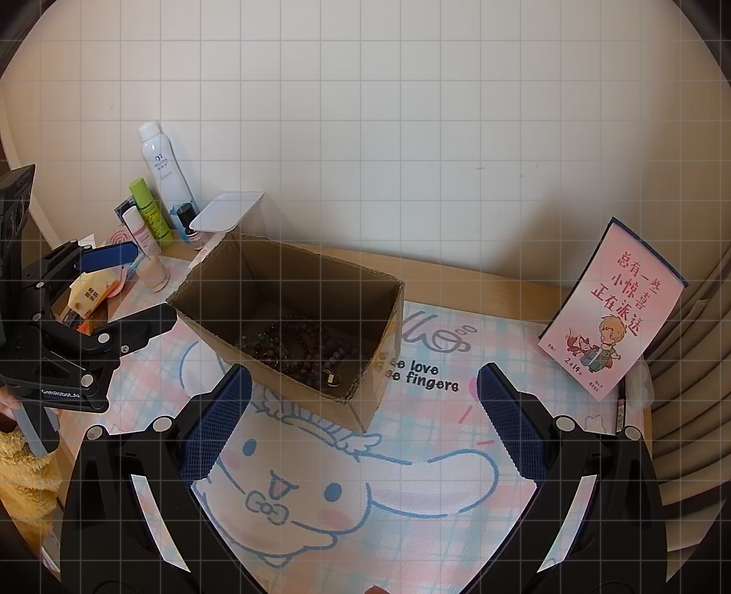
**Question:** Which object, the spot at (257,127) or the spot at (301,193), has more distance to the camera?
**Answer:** the spot at (301,193)

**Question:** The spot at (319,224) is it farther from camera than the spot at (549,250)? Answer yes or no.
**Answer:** yes

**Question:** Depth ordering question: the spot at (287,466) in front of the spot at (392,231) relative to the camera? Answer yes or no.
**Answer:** yes

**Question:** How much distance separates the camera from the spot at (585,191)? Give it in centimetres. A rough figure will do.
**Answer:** around 23cm

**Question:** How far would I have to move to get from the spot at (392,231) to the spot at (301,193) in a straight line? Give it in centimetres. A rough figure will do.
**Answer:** around 14cm

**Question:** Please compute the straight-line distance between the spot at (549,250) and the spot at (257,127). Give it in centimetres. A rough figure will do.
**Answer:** around 41cm

